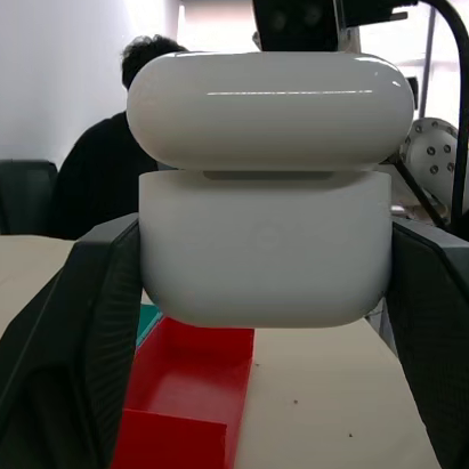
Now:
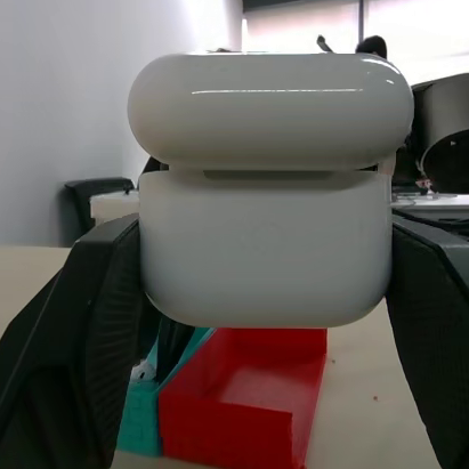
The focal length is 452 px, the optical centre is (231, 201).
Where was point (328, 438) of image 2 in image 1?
[253, 444]
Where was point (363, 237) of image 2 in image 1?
moved
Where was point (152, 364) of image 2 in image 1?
hidden
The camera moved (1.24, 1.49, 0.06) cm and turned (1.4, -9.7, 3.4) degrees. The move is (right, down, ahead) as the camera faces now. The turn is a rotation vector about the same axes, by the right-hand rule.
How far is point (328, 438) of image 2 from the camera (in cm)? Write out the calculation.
Match in image 1: (253, 444)
Lens distortion: small
Without the rotation = (253, 444) rotated by (-1.4, 9.7, -3.4) degrees = (347, 461)
Parallax in y = 461 - 438 = 23 px
Pixels from centre = 461 - 201 = 260 px
Depth = (focal length × move down - pixels from centre × move ahead) / parallax = (452 × 1.49 - 260 × 0.06) / 23 = (673.48 - 15.6) / 23 = 657.88 / 23 = 28.6 cm
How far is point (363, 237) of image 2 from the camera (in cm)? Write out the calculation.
Match in image 1: it moved, so can't triangulate
Depth ≈ 8.3 cm
